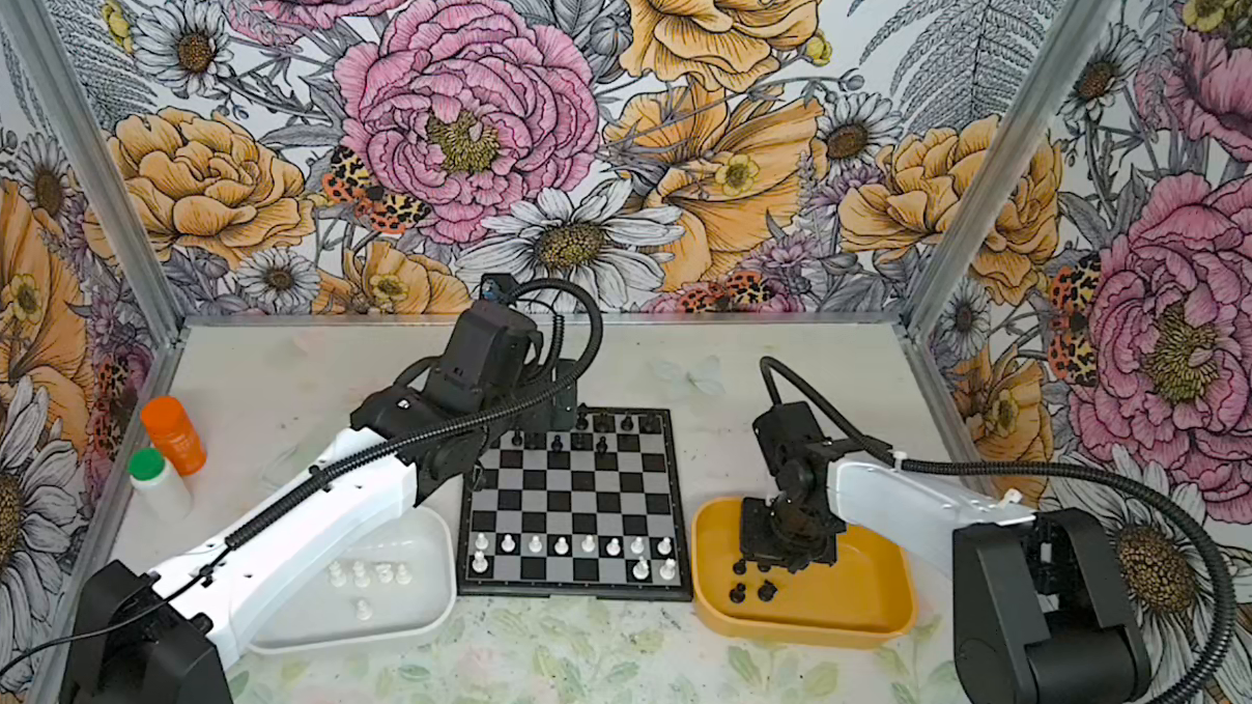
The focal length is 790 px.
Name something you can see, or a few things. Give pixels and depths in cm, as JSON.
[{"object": "orange capped bottle", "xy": [168, 421], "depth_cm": 99.3}, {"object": "green capped white bottle", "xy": [165, 490], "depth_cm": 95.1}, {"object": "black white chess board", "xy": [591, 509], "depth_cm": 100.3}]
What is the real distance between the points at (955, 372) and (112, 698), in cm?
120.0
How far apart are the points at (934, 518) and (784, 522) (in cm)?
24.6
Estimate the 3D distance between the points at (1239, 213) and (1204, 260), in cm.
5.2
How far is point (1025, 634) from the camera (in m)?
0.488
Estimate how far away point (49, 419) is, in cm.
95.9
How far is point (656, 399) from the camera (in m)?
1.150
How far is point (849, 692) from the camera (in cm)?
86.9
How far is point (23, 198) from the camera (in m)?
0.920
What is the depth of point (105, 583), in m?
0.453
